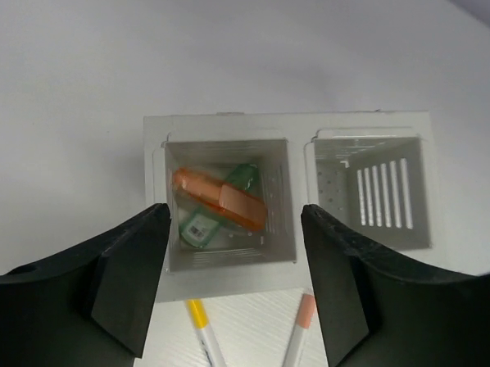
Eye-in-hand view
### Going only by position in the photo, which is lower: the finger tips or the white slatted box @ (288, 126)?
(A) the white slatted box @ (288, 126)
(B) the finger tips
B

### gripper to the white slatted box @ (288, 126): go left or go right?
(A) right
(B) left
A

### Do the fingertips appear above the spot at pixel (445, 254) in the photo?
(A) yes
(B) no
A

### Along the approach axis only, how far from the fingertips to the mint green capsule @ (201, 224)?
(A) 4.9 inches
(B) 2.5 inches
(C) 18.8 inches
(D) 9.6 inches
B

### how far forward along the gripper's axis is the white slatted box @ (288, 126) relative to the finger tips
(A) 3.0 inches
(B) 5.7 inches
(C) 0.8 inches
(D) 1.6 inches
A

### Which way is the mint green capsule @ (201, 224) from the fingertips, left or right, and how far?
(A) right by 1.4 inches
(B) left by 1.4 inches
B

